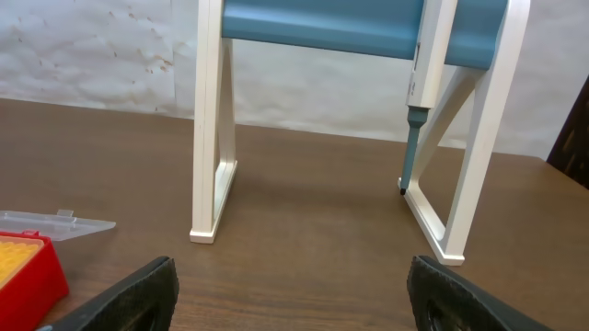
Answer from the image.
How far must the arm move sideways so the gripper is aligned with the tip box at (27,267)? Measure in centimeters.
Answer:
19.9 cm left
Estimate the left/right move needed to align the gripper with the pipette. Measure in centimeters.
Answer:
11.1 cm right
Should the arm shift up or down, in the image from its camera, to be aimed at the tip box?
Answer:
Down
